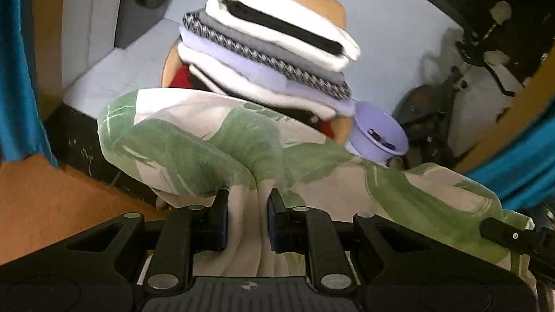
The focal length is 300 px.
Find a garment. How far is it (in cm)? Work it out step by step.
Pixel: (257, 72)
Endpoints: (181, 38), (353, 113)
Size in pixels = √((353 − 181)² + (113 − 38)²) = 188 px
Physical size ≈ 46.3 cm
Distance from the camera = focal length × physical size ÷ size in pixels = 300 × 46.3 ÷ 188 = 73.9 cm
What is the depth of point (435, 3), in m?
1.556
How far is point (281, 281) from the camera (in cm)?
6.1
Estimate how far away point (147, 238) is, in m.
0.088
